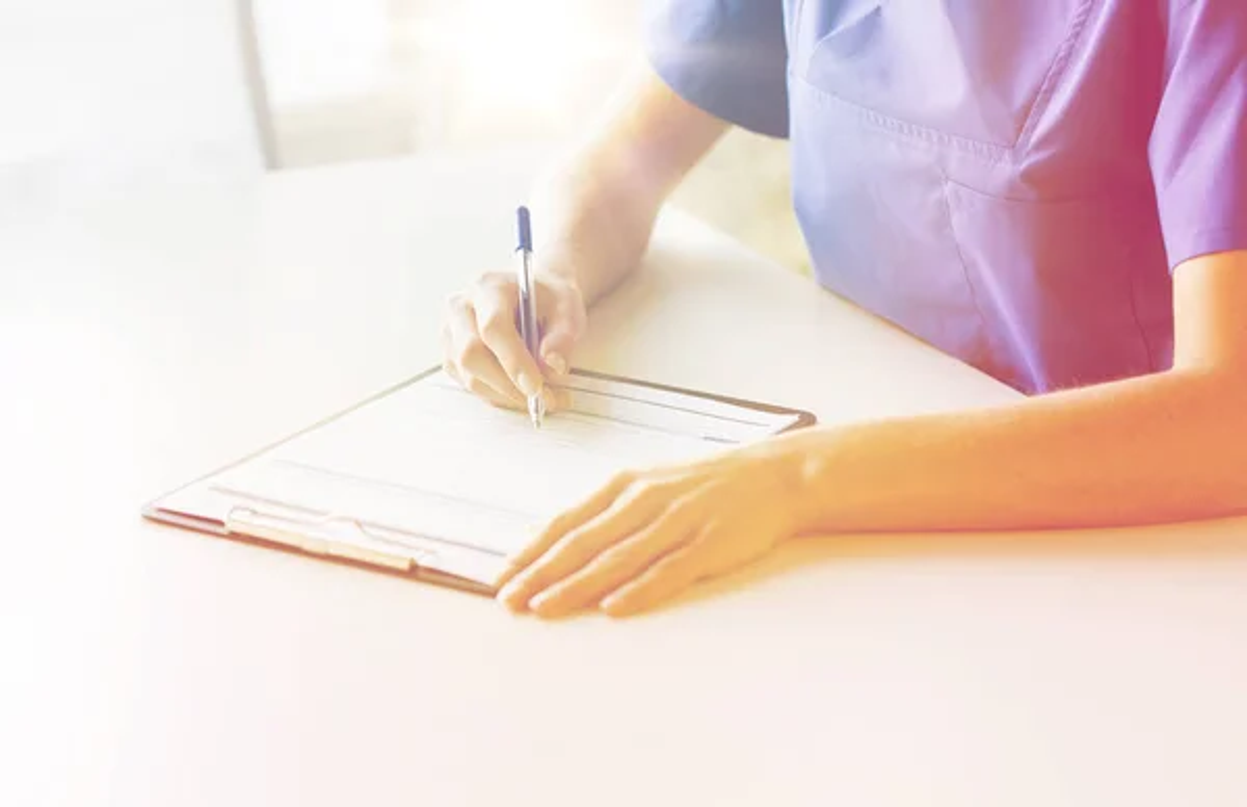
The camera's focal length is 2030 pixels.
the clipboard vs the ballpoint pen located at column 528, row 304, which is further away the ballpoint pen
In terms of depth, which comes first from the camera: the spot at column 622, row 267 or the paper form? the paper form
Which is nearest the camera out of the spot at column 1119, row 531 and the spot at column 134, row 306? the spot at column 1119, row 531
